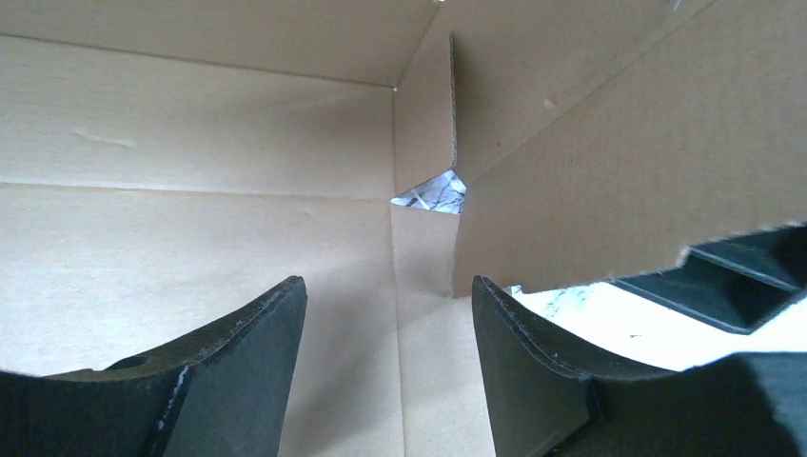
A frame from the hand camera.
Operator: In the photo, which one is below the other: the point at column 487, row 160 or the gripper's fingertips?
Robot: the gripper's fingertips
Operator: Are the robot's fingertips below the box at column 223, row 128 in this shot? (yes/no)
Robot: yes
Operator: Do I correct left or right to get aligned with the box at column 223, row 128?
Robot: left
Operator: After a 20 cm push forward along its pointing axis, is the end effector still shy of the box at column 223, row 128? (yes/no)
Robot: no
